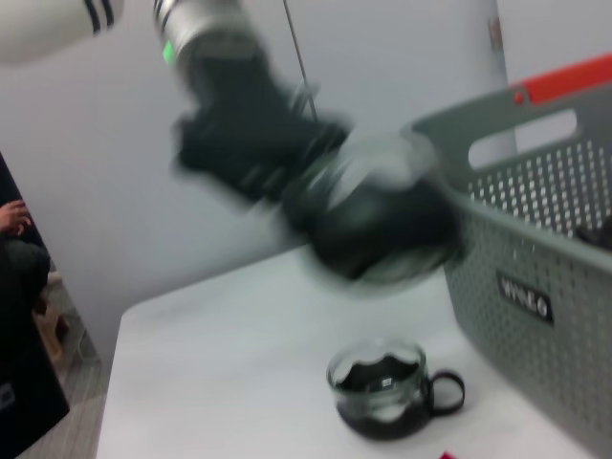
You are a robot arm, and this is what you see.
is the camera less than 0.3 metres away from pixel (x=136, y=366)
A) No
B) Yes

A)

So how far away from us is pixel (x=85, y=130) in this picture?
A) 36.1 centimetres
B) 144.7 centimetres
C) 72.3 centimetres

C)

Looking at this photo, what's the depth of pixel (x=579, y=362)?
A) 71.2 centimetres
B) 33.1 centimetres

B)

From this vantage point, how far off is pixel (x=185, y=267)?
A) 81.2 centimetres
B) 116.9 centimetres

A)

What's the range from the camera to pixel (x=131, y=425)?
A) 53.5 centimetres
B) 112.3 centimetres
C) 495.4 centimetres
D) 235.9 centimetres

A)

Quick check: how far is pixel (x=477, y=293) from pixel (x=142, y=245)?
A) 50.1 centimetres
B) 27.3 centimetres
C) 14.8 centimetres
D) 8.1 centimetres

A)

